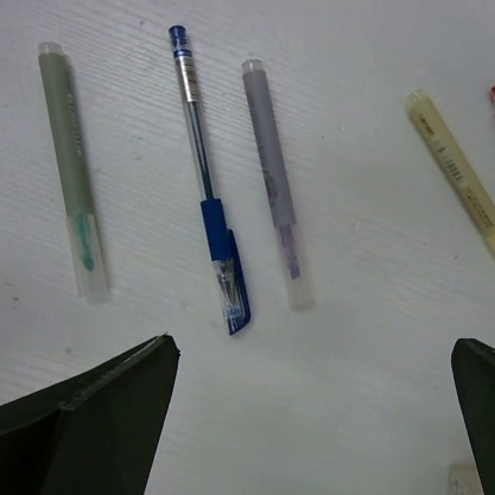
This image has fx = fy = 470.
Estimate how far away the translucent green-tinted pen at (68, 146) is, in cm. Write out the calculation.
Physical span: about 12.2 cm
Edge pixels: (50, 43), (95, 301)
Span in pixels = sqrt((95 - 50)^2 + (301 - 43)^2) = 262 px
Distance = focal length * physical span / span in pixels = 470 * 12.2 / 262 = 21.9 cm
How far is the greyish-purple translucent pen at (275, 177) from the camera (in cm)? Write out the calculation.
Physical span: about 12.1 cm
Edge pixels: (250, 60), (303, 309)
Span in pixels = sqrt((303 - 250)^2 + (309 - 60)^2) = 255 px
Distance = focal length * physical span / span in pixels = 470 * 12.1 / 255 = 22.3 cm
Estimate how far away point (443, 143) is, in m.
0.227
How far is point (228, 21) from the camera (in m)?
0.225
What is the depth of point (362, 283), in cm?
23.4
